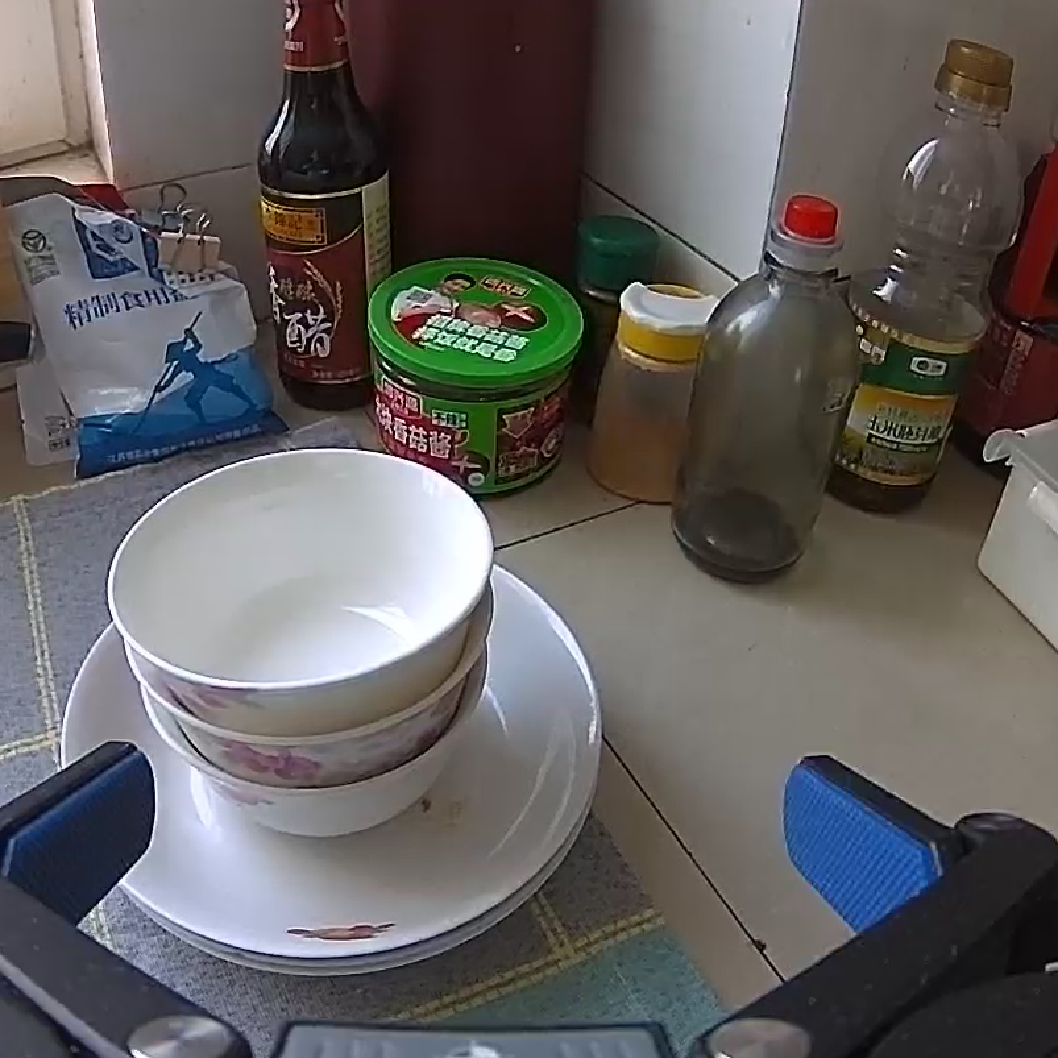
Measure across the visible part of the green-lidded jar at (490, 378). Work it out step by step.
True size ≈ 8.9 cm
Edges: (374, 378), (569, 378)
Apparent size = 569 - 374 = 195 px
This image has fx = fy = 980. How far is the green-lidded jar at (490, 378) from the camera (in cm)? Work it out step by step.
Distance = focal length * true size / apparent size = 980 * 8.9 / 195 = 44.7 cm
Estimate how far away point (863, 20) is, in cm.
35.7
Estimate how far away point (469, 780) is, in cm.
31.6
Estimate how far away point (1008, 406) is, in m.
0.460
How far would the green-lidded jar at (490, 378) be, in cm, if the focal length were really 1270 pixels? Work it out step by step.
Distance = focal length * true size / apparent size = 1270 * 8.9 / 195 = 58.0 cm
